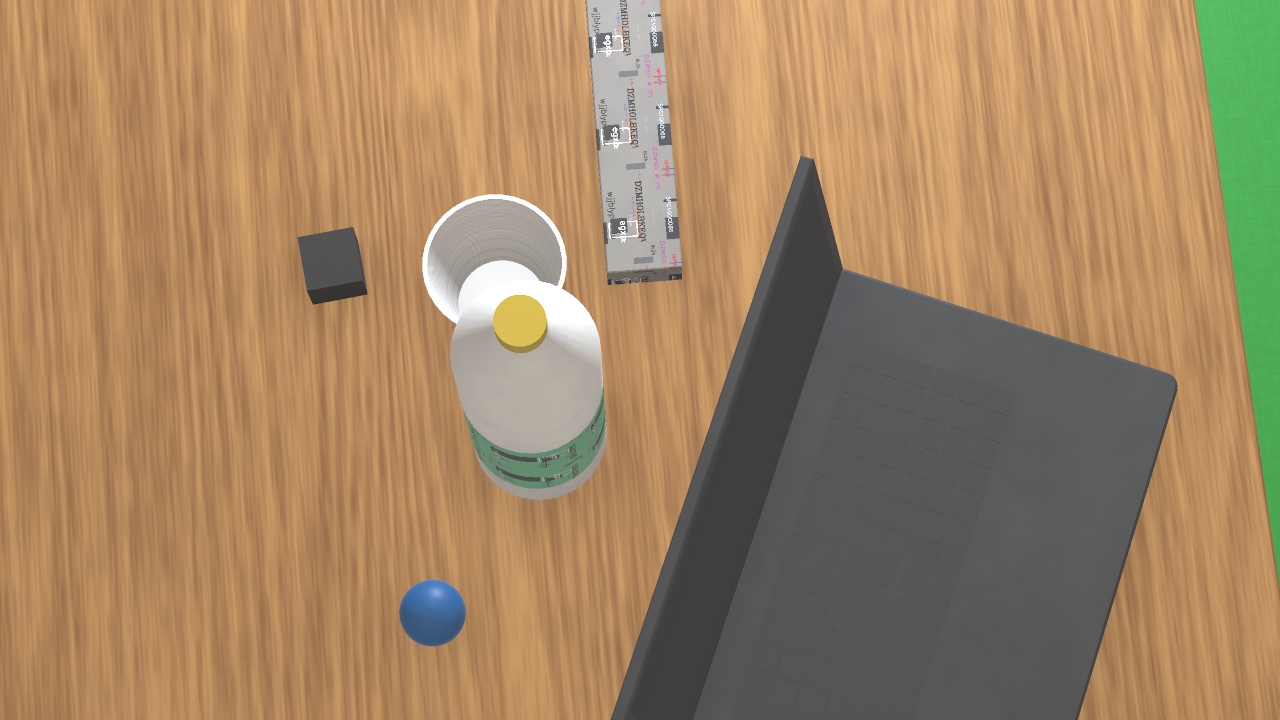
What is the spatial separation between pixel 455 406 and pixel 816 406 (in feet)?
0.779

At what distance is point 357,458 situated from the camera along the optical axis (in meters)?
1.971

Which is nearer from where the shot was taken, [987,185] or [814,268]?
[814,268]

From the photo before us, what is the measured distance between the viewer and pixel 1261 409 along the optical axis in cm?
268.7

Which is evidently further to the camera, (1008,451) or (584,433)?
(1008,451)

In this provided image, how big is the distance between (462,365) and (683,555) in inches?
6.63

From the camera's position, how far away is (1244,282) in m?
2.714

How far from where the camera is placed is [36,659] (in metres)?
1.941

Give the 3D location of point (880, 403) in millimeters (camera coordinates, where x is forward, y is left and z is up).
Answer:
(1965, -157, -28)

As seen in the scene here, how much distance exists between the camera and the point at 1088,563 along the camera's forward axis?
1.941 metres

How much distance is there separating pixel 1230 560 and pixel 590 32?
54.6 centimetres

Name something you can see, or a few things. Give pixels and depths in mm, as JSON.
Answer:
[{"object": "cube", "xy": [332, 265], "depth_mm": 1962}, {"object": "bottle", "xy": [531, 388], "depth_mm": 1712}]

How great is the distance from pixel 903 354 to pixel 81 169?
0.564m

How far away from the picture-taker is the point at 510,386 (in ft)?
5.616

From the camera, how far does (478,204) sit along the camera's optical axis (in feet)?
6.259

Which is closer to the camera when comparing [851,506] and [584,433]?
[584,433]

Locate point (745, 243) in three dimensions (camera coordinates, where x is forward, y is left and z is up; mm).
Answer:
(2003, -70, 78)

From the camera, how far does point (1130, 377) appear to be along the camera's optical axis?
196.9 cm
